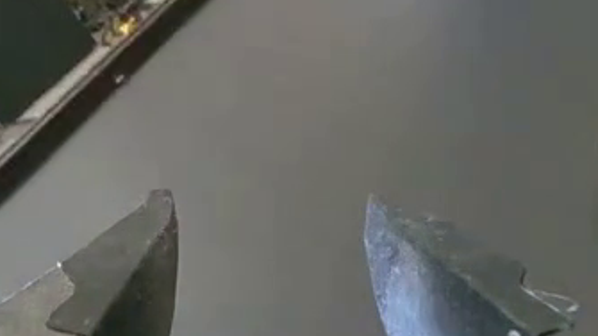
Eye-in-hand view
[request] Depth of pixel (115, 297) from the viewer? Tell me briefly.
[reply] Approximately 6.6 centimeters.
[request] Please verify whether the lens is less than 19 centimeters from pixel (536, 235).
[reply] No
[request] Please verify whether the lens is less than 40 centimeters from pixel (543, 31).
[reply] Yes
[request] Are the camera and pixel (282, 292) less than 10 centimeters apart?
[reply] No
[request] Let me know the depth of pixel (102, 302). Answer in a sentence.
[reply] The depth is 6.5 centimeters.
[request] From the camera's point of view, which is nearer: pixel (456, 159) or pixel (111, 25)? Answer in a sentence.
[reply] Pixel (456, 159) sits closer.
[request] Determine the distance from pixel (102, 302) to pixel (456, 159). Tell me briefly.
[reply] About 24.8 centimeters apart.
